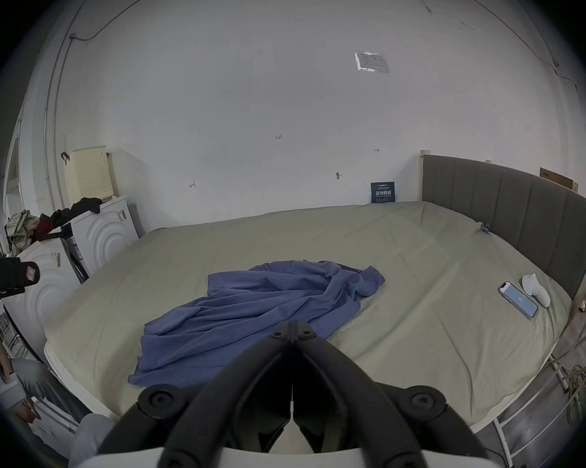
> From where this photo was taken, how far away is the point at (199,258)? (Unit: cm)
The range from the camera to the point at (199,258) is 69.3 cm.
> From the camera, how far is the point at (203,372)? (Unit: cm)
The camera sees the point at (203,372) at a depth of 25.8 cm.
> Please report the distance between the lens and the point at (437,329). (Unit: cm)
The depth of the point at (437,329) is 27.6 cm.
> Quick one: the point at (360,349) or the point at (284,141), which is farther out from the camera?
Measured from the camera, the farther of the point at (284,141) and the point at (360,349) is the point at (284,141).
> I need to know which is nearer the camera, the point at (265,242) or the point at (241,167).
Depth-wise, of the point at (265,242) and the point at (241,167), the nearer is the point at (265,242).
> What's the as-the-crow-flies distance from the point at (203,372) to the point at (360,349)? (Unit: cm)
The estimated distance from the point at (360,349) to the point at (203,372) is 28.9 cm.
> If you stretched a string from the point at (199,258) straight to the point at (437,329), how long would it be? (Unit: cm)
The point at (199,258) and the point at (437,329) are 78.8 cm apart.
